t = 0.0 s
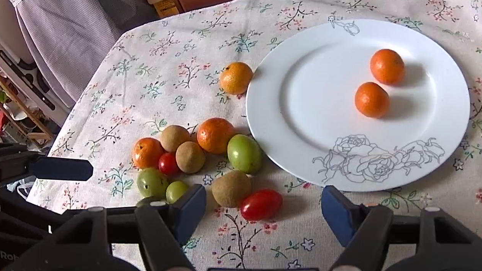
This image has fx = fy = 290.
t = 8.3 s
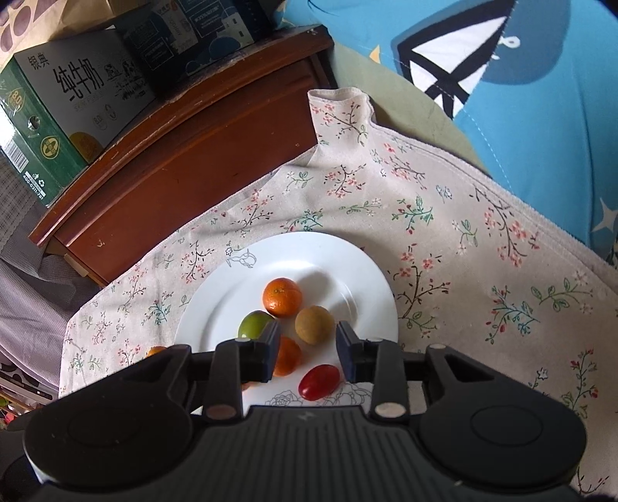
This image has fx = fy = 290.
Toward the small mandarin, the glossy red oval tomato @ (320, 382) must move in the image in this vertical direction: up.
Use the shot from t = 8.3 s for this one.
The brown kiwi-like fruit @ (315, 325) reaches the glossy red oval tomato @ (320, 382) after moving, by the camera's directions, 0.1 in to the right, 1.4 in down and 0.8 in back.
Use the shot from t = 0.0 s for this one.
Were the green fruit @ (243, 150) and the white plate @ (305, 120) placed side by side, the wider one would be the white plate.
